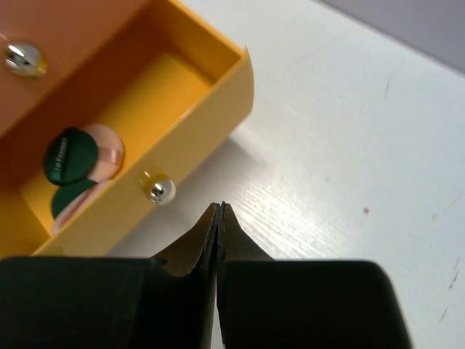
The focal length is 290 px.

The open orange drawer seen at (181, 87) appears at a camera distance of 10.8in.
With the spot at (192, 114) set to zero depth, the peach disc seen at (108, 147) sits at 2.4in.
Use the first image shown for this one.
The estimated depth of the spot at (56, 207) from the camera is 9.3in.
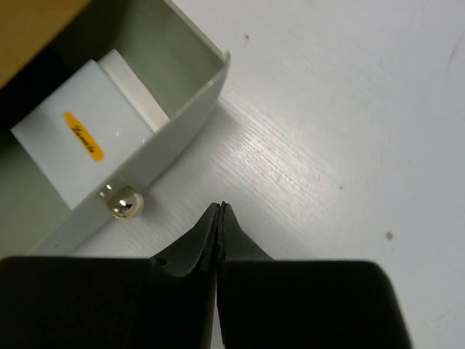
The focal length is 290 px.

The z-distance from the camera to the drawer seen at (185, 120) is 6.5in.
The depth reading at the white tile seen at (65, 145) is 7.6in.
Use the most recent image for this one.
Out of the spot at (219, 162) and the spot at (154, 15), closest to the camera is the spot at (154, 15).
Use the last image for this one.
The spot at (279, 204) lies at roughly 9.4in from the camera.
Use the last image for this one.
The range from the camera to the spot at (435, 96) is 9.1in.
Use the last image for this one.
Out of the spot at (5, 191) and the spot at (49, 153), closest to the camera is the spot at (49, 153).
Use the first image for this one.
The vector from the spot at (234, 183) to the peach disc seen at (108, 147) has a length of 6.0in.
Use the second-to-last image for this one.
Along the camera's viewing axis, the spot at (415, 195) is 12.7in out.
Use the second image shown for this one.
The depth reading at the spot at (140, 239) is 9.7in.
